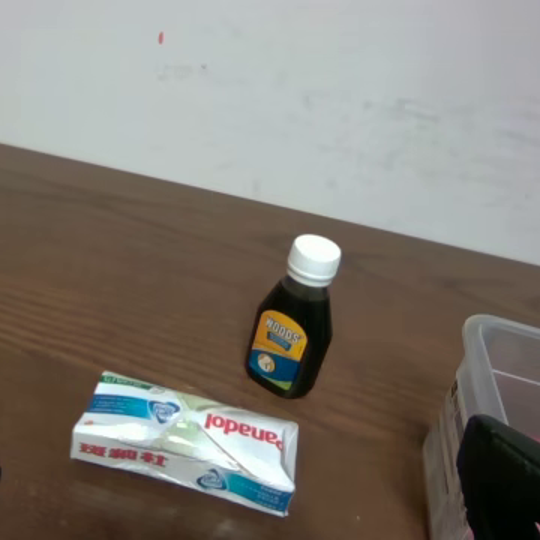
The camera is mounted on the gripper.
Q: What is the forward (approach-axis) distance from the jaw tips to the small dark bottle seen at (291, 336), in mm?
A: 193mm.
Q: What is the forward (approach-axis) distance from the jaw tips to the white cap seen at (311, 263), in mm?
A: 192mm.
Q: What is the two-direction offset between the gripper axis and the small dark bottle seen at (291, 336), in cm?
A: Right by 4.8cm, then down by 10.4cm.
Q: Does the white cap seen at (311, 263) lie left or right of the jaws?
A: Right.
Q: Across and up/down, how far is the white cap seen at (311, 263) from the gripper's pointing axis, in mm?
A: Right by 56mm, then down by 51mm.
